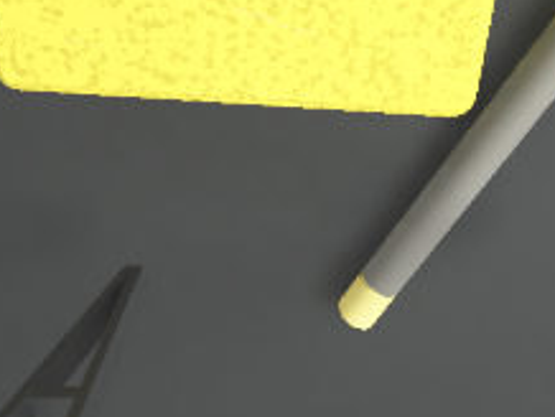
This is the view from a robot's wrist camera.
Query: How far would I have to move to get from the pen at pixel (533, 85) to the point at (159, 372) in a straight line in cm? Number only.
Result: 11.2
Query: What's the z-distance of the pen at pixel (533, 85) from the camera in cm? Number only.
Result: 11.0
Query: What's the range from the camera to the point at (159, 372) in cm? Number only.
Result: 17.0
